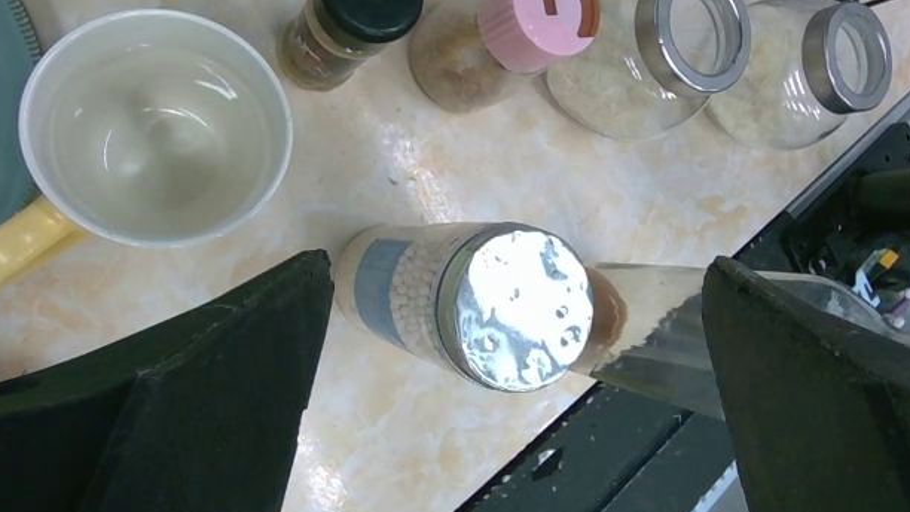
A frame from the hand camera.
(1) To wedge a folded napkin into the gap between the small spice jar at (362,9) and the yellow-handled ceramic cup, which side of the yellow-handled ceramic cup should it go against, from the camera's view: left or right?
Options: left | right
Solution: right
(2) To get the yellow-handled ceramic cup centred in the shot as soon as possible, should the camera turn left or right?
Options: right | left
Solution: left
